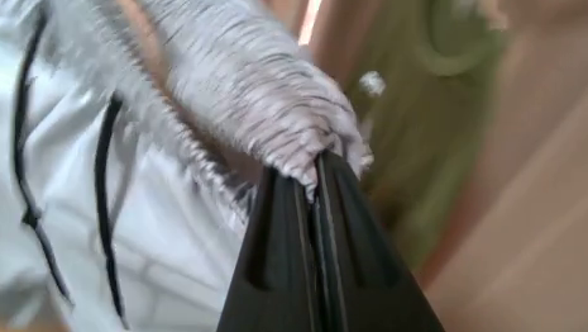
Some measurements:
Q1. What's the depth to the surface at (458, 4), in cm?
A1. Maybe 47.1 centimetres.

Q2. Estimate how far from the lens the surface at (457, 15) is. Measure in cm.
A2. Looks like 47.7 centimetres.

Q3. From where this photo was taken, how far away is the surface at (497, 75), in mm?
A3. Close to 503 millimetres.

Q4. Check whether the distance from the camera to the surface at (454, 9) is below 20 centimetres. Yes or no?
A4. no

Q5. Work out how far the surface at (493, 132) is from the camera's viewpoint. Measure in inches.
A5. The depth is 21.8 inches.

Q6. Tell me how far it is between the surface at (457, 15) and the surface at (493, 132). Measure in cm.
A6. It comes to 16.8 centimetres.

